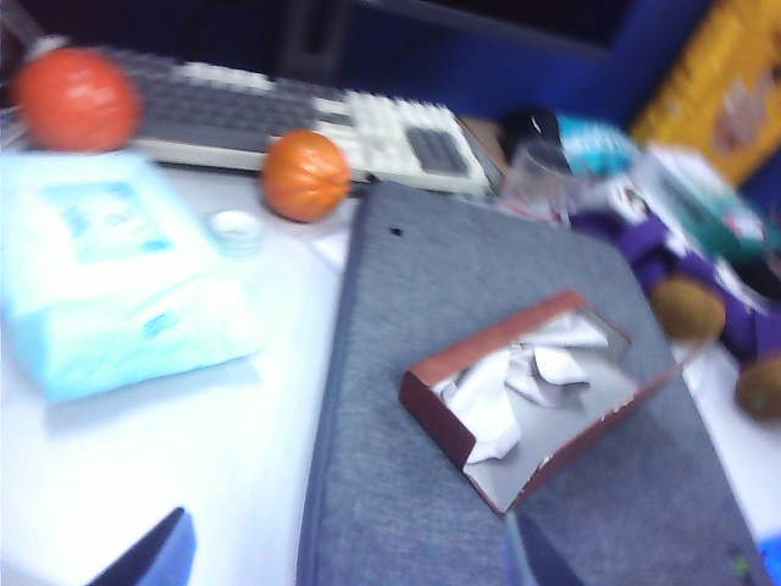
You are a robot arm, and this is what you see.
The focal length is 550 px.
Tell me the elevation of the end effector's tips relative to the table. roughly 18.8 cm
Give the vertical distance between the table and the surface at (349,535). roughly 2.6 cm
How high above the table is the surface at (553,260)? roughly 3.4 cm
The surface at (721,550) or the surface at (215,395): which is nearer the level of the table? the surface at (215,395)
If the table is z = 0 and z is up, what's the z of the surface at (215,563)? roughly 0.0 cm
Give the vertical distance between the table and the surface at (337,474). roughly 2.5 cm
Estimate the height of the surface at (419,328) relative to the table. roughly 2.3 cm
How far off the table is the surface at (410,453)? roughly 2.1 cm
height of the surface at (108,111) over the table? roughly 7.3 cm
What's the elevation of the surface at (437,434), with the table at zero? roughly 2.7 cm
